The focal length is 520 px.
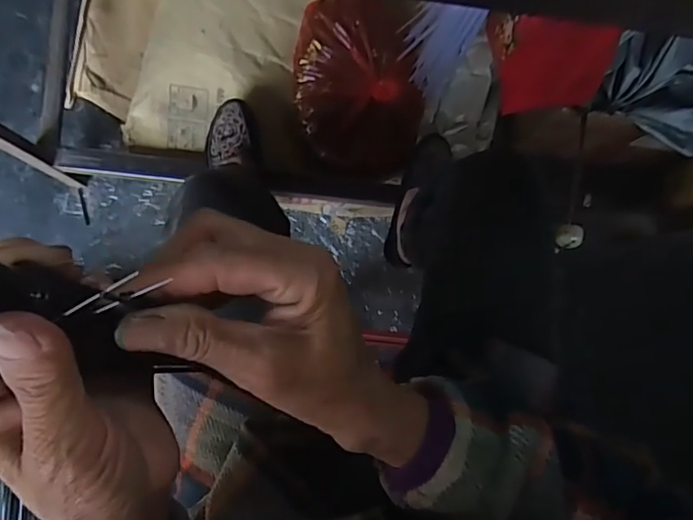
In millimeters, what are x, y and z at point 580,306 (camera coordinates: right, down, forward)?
(474, 101, 1038)

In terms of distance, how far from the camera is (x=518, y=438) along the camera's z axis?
0.805 ft

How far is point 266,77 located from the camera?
953mm

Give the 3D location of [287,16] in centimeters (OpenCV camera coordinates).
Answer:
(-10.7, -43.1, 100.0)

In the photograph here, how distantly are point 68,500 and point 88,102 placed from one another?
3.470 ft

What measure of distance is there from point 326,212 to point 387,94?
246 mm

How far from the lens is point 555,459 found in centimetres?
25.0

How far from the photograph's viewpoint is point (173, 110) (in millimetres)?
955

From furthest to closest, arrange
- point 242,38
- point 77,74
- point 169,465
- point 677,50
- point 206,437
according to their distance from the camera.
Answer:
1. point 77,74
2. point 242,38
3. point 677,50
4. point 206,437
5. point 169,465

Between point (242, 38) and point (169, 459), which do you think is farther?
point (242, 38)

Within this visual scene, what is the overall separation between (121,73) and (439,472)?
106.8 cm

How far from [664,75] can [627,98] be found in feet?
0.192

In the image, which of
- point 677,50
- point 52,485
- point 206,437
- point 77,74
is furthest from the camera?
point 77,74

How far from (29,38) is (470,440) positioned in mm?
1211

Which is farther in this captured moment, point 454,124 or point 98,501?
point 454,124

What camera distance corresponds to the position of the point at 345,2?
937 mm

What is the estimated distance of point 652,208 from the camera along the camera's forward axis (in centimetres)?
105.0

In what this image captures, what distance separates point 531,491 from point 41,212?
1077mm

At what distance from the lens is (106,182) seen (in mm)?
1050

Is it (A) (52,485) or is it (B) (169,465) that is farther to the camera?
(B) (169,465)

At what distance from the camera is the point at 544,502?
0.784ft

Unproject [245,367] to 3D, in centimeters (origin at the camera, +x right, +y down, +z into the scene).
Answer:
(-3.7, 4.1, 18.7)

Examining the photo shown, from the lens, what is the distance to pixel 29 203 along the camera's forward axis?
1039 millimetres
